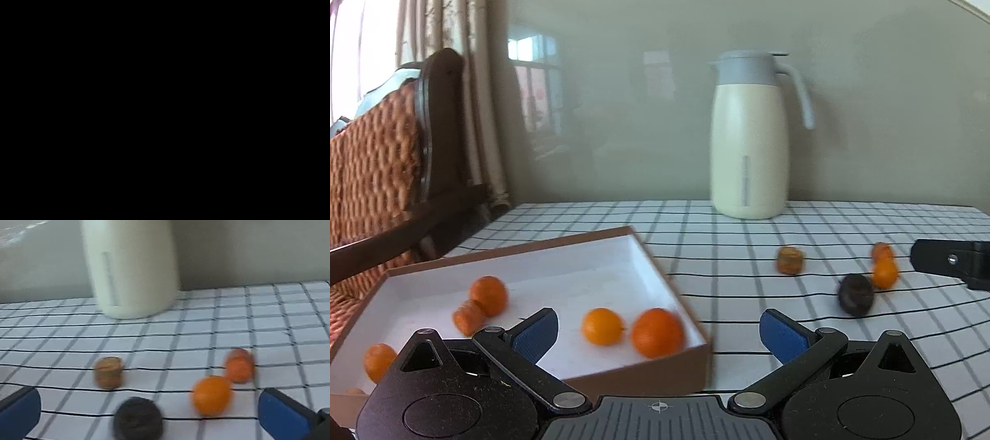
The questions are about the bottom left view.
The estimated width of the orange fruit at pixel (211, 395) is 0.034 m.
